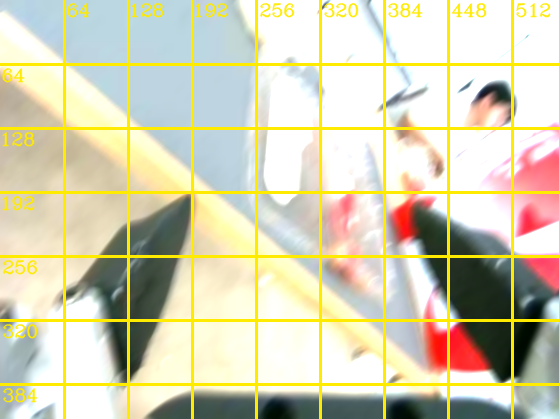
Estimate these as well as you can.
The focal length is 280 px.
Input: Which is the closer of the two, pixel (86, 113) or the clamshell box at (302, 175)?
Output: pixel (86, 113)
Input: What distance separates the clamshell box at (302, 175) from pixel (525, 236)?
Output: 26 cm
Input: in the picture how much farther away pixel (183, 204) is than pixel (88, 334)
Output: 5 cm
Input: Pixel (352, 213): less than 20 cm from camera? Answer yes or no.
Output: no
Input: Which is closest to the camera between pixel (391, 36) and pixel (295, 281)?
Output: pixel (295, 281)
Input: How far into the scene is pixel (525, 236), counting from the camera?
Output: 32 cm
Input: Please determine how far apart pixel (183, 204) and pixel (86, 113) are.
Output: 10 cm
